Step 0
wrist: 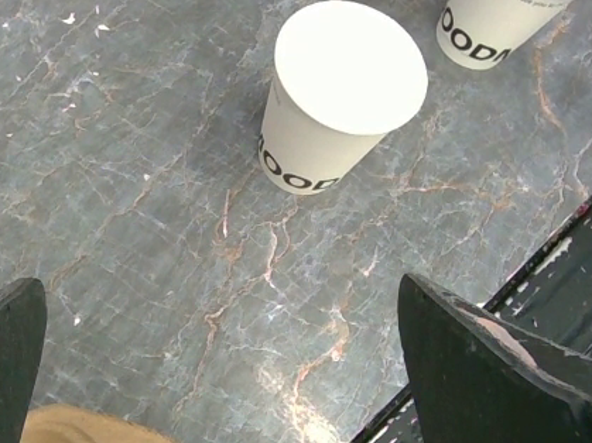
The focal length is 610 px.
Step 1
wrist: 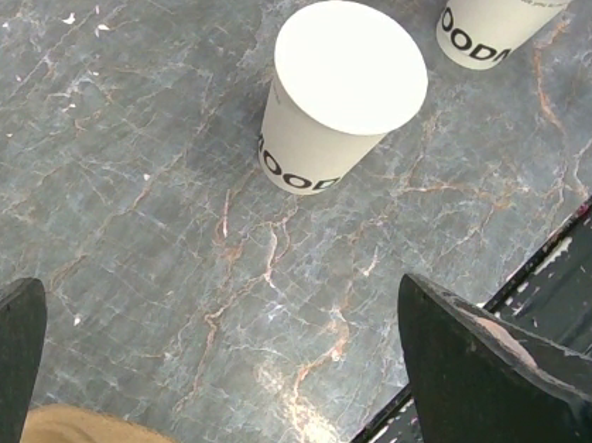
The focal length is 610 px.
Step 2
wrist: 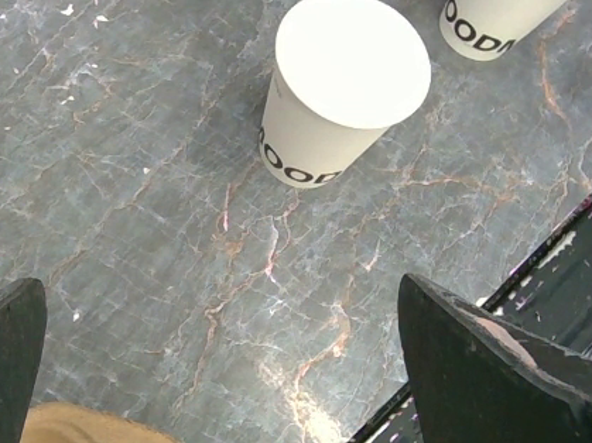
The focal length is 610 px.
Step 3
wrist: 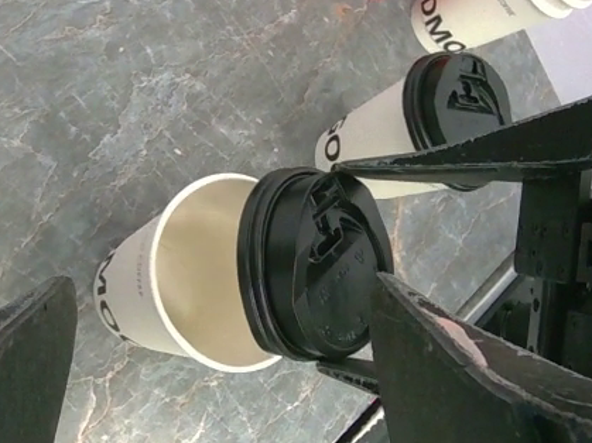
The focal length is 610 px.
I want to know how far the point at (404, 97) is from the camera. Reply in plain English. Seen from the camera, the point at (404, 97) lies at a depth of 14.8 inches.
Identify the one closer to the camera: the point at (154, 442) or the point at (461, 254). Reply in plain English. Of the point at (461, 254) and the point at (154, 442), the one nearer the lens is the point at (154, 442).
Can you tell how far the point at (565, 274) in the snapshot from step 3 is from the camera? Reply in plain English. The point at (565, 274) in the snapshot from step 3 lies at roughly 9.1 inches from the camera.
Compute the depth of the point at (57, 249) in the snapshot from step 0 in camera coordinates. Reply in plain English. Judging by eye, the point at (57, 249) in the snapshot from step 0 is 14.6 inches from the camera.
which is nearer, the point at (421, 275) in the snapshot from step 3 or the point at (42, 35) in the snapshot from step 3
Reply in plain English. Depth-wise, of the point at (421, 275) in the snapshot from step 3 and the point at (42, 35) in the snapshot from step 3, the nearer is the point at (42, 35) in the snapshot from step 3.
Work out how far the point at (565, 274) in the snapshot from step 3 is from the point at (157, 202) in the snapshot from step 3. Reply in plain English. The point at (565, 274) in the snapshot from step 3 and the point at (157, 202) in the snapshot from step 3 are 9.3 inches apart.
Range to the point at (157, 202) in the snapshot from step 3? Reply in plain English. The estimated depth of the point at (157, 202) in the snapshot from step 3 from the camera is 14.8 inches.
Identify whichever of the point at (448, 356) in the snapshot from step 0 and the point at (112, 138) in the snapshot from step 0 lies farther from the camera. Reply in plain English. Of the point at (448, 356) in the snapshot from step 0 and the point at (112, 138) in the snapshot from step 0, the camera is farther from the point at (112, 138) in the snapshot from step 0.
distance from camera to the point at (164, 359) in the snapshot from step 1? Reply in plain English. Measured from the camera, the point at (164, 359) in the snapshot from step 1 is 14.3 inches away.
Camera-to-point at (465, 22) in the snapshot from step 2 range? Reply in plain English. The point at (465, 22) in the snapshot from step 2 lies at roughly 19.0 inches from the camera.
